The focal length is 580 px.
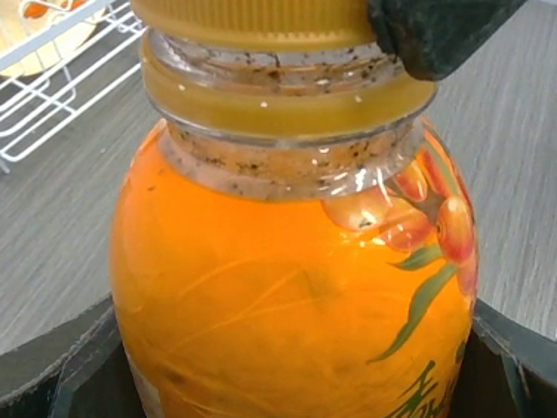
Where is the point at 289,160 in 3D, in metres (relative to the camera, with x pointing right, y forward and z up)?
(0.001, 0.072, 0.006)

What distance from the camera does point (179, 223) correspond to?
0.253 feet

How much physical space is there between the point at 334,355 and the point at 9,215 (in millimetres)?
413

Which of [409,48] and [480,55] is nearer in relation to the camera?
[409,48]

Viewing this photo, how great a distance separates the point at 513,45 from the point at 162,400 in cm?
59.6

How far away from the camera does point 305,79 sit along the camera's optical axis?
0.066 m

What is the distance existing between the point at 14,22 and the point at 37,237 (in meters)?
0.191

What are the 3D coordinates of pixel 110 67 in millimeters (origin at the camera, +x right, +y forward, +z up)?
(-153, 540, 129)

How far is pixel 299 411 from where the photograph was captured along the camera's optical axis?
0.083 metres

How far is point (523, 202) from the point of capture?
45.6cm

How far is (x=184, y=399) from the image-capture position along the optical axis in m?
0.088

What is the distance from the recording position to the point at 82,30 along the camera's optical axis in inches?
21.05

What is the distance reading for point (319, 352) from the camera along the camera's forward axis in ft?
0.252

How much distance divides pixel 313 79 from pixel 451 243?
3.3 centimetres

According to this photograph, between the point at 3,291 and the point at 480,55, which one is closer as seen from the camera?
the point at 3,291

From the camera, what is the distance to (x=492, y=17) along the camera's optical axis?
0.059 metres

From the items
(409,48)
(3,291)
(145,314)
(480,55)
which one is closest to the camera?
(409,48)
